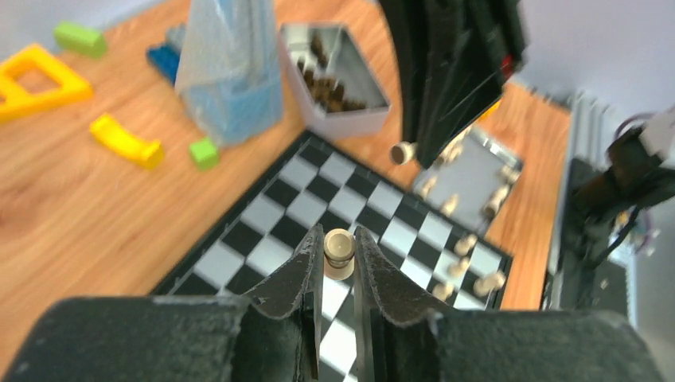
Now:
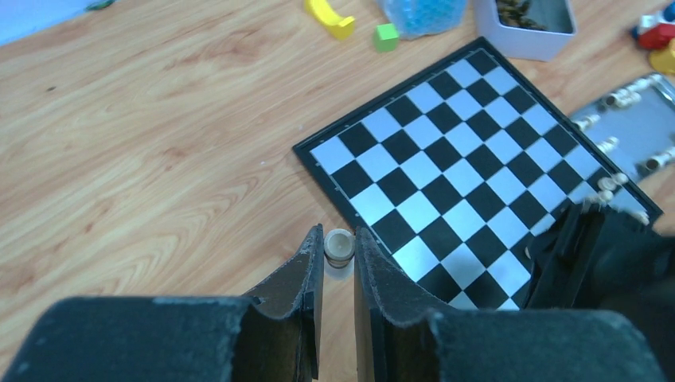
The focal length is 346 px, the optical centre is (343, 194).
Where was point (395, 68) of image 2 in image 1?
[224, 185]
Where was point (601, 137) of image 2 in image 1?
[444, 196]
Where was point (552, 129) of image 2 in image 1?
[399, 205]
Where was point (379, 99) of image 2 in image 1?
[214, 229]
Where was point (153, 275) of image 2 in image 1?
out of view
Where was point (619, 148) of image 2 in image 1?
[462, 201]
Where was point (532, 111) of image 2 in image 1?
[376, 192]
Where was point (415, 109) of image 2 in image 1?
[256, 231]
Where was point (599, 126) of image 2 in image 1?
[439, 186]
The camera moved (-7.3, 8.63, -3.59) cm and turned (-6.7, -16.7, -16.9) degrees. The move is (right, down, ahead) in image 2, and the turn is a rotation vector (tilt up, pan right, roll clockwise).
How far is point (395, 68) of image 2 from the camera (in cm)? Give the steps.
In image 1: (224, 185)
Lens distortion: small
Corrected for the turn = (224, 185) rotated by (6.7, 16.7, 16.9) degrees = (340, 127)
Parallax in y = 127 - 68 = 59 px
Pixels from centre = 127 - 194 = -67 px
Depth = (focal length · move down - pixels from centre · move ahead) / parallax = (346 · 8.63 - (-67) · (-3.59)) / 59 = (2985.98 - 240.53) / 59 = 2745.45 / 59 = 46.5 cm
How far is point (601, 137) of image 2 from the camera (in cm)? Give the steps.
In image 1: (444, 196)
Lens distortion: small
Corrected for the turn = (444, 196) rotated by (6.7, 16.7, 16.9) degrees = (567, 203)
Parallax in y = 203 - 137 = 66 px
Pixels from centre = 203 - 194 = 9 px
Depth = (focal length · move down - pixels from centre · move ahead) / parallax = (346 · 8.63 - 9 · (-3.59)) / 66 = (2985.98 - (-32.31)) / 66 = 3018.29 / 66 = 45.7 cm
